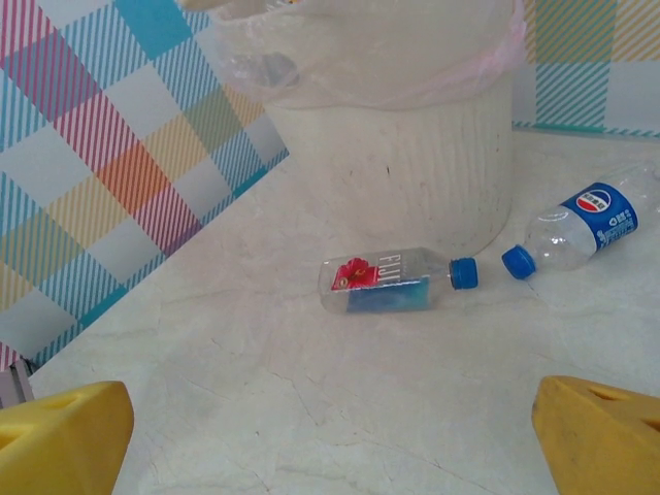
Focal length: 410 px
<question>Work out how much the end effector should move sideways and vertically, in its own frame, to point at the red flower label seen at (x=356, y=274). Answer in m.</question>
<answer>Right 0.029 m; down 0.136 m</answer>
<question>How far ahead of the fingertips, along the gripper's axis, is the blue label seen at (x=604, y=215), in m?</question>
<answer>0.273 m</answer>
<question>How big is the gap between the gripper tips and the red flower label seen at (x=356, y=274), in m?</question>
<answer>0.328 m</answer>
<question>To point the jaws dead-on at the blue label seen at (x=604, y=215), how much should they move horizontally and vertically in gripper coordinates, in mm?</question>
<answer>Right 250 mm; down 60 mm</answer>
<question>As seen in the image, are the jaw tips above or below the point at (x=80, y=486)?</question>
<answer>Above</answer>
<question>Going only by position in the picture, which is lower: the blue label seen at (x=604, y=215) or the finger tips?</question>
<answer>The finger tips</answer>
